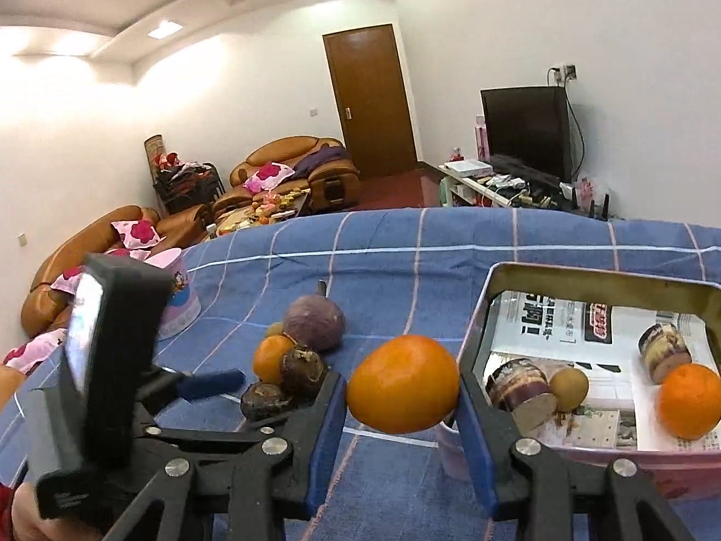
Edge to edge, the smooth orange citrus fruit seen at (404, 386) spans 3.9 centimetres.
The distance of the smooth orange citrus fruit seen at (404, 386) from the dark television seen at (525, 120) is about 174.6 centimetres.
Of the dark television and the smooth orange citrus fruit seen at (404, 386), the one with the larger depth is the dark television.
